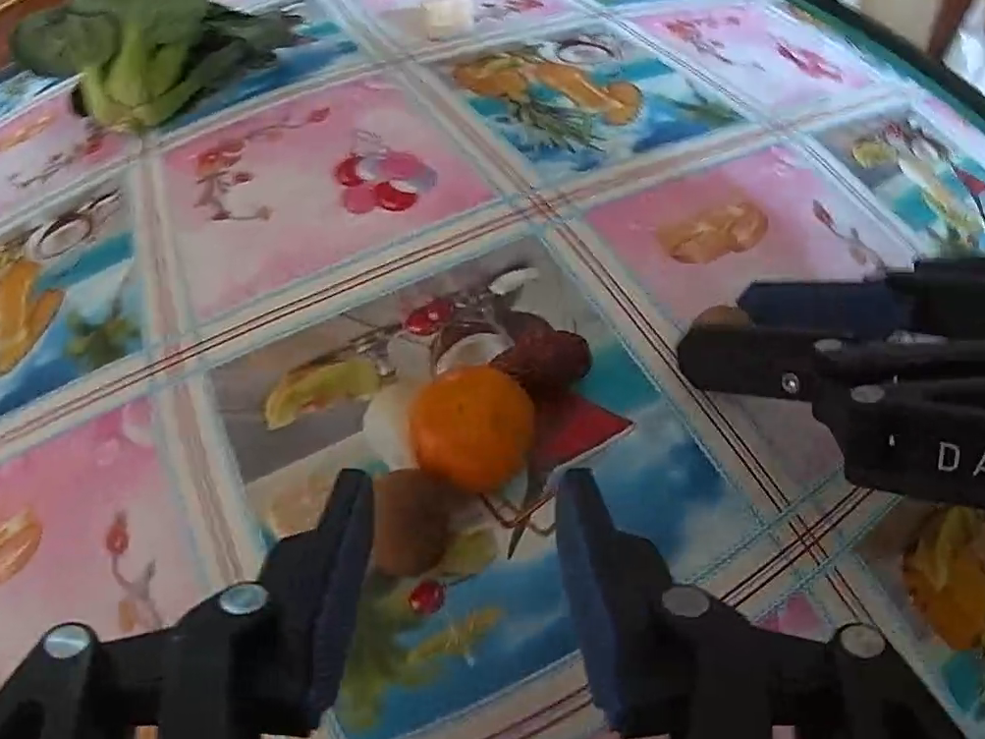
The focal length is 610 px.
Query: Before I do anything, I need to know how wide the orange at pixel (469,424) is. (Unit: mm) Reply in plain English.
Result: It's about 31 millimetres across.
